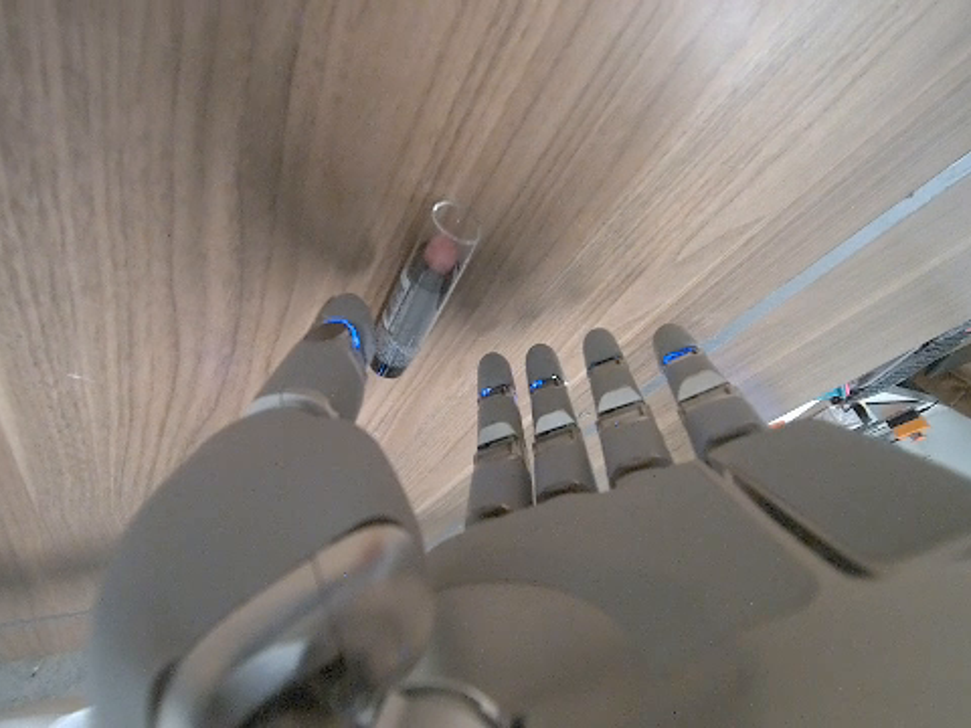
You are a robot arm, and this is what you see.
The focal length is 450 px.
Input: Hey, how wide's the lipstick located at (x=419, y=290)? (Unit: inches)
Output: 0.7
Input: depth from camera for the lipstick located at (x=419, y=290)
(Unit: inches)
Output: 6.4
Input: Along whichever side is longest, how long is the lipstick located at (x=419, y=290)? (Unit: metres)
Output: 0.072
